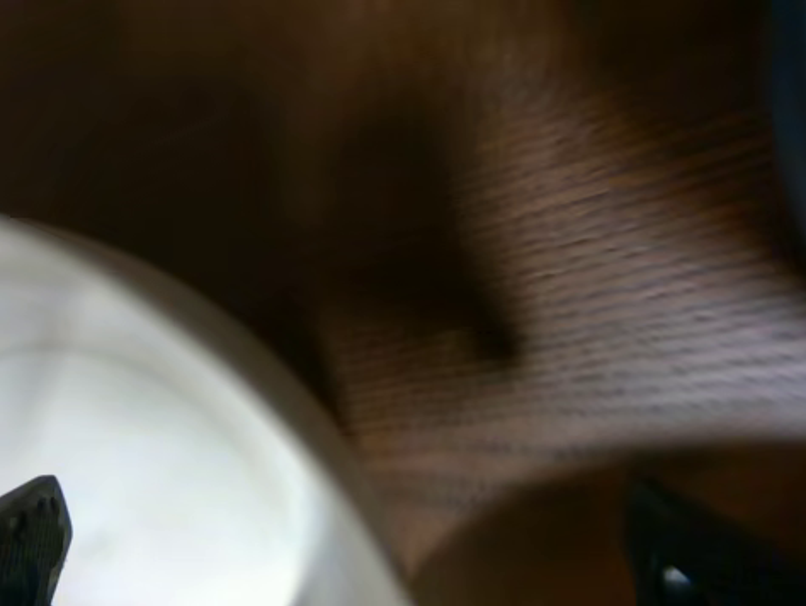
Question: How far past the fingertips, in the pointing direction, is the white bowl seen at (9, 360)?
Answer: Roughly 0.058 metres ahead of the tips.

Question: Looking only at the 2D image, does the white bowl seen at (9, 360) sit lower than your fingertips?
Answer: No.

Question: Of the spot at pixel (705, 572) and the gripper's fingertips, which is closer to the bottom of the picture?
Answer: The spot at pixel (705, 572) is nearer the bottom of the picture than the gripper's fingertips.

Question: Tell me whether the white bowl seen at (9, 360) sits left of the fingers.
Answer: yes

